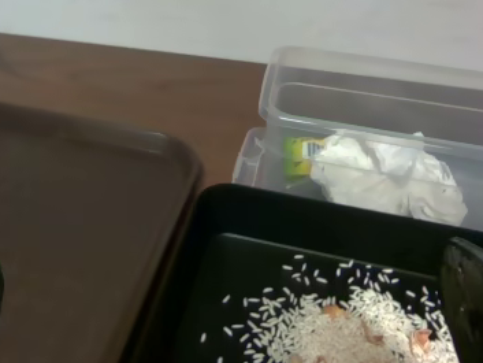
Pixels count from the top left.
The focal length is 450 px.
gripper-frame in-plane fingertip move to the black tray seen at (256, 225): Right: 3.2cm, then down: 13.6cm.
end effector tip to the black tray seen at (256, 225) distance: 23.9cm.
